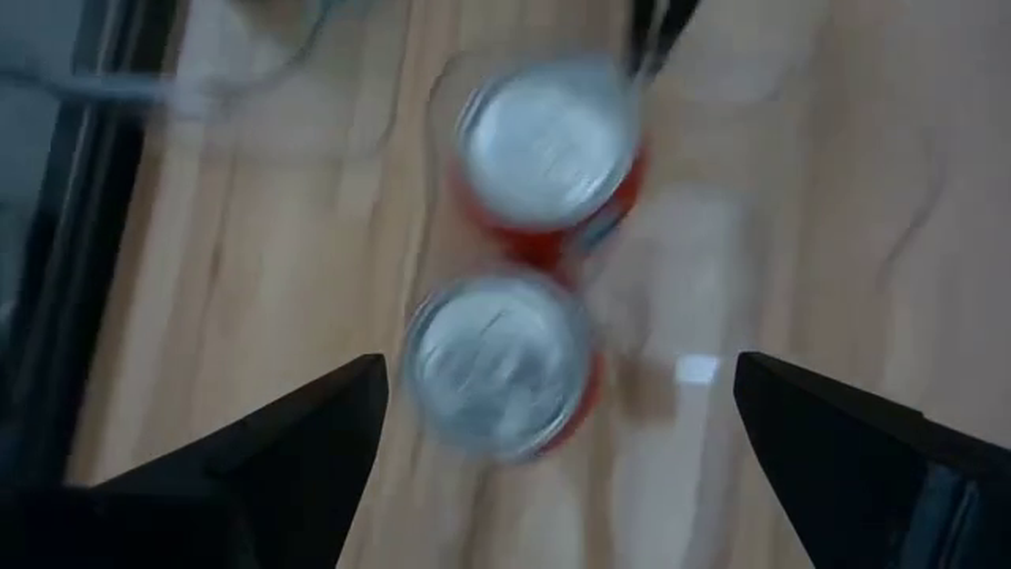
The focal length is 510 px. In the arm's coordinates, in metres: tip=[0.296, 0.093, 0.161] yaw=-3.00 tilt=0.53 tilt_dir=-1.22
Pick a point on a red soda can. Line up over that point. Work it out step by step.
Red soda can: at (548, 173)
Going straight down, the gripper lands at: (563, 379)
Gap right in the picture ≈ -0.002 m
Gap up in the picture ≈ 0.062 m
Picture right, in the arm's axes = (cos(yaw), sin(yaw)) = (cos(-3.00), sin(-3.00)) = (-0.990, -0.141)
Picture up, in the arm's axes = (-sin(yaw), cos(yaw)) = (0.141, -0.990)
Move = gap right × picture right + gap up × picture up = -0.002 × (-0.990, -0.141) + 0.062 × (0.141, -0.990) = (0.011, -0.061) m
Target = tip + move = (0.296, 0.093) + (0.011, -0.061) = (0.307, 0.032) m
Length of the move = √(0.011² + (-0.061)²) = 0.062 m
Lined up before the move (within 0.02 m)? 0.062 ≥ 0.02, so no
